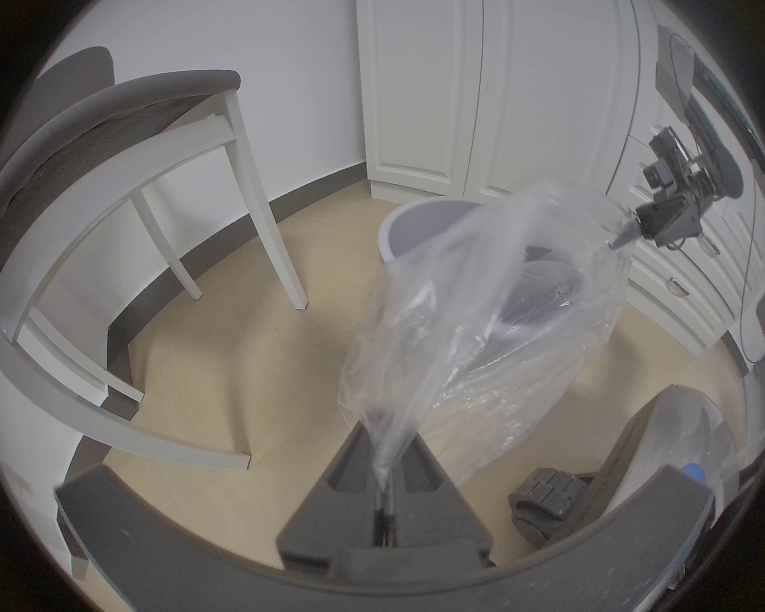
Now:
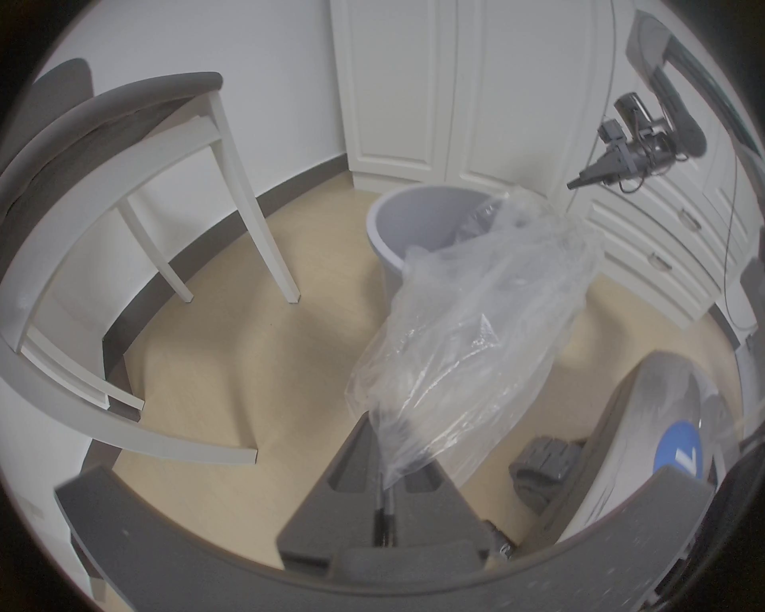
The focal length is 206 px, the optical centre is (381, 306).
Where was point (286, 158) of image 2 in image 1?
[305, 163]
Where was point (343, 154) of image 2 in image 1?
[362, 162]
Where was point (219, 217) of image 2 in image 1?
[233, 217]
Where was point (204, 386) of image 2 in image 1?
[204, 385]
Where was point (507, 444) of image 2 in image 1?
[509, 473]
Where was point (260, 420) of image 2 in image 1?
[256, 426]
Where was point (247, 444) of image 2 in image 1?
[241, 450]
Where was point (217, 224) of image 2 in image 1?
[231, 224]
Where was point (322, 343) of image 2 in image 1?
[326, 353]
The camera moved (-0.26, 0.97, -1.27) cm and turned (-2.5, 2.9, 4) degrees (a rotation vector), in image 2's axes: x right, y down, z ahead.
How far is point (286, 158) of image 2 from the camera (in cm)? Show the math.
In image 1: (305, 163)
Lens distortion: too large to triangulate
Depth ~ 67.4 cm
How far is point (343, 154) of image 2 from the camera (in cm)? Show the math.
In image 1: (362, 162)
Lens distortion: too large to triangulate
Depth ~ 91.9 cm
